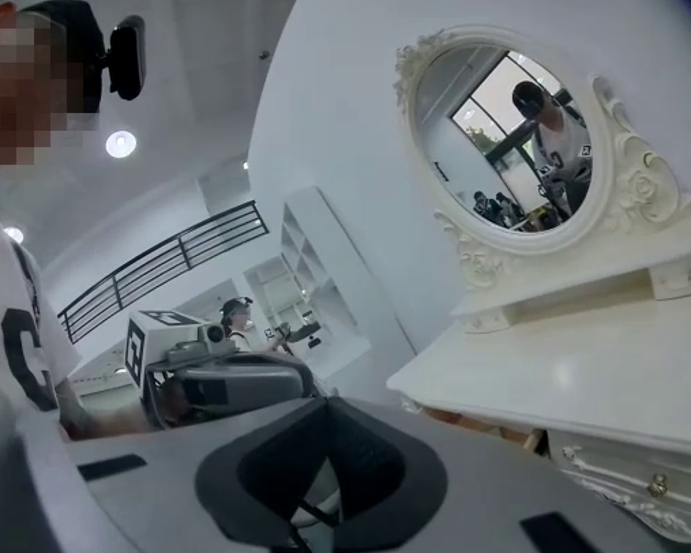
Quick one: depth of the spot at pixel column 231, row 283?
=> 3.106 metres
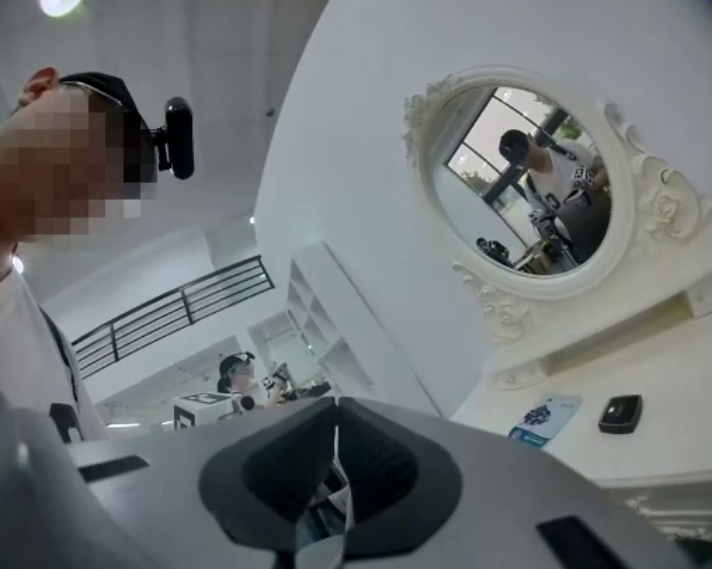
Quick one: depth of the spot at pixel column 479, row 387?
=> 0.673 metres
